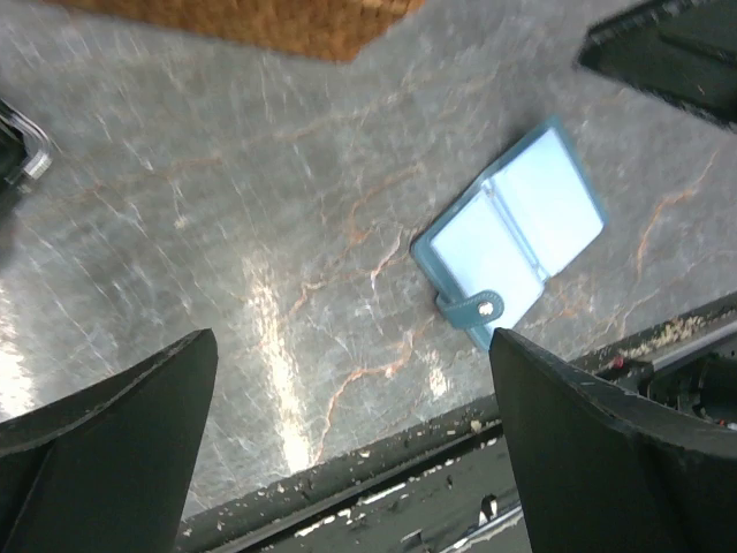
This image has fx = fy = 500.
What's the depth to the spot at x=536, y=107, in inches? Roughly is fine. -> 15 in
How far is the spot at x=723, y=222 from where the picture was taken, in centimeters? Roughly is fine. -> 53 cm
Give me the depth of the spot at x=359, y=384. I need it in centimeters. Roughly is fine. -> 32 cm
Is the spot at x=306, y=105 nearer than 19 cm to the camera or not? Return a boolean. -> False
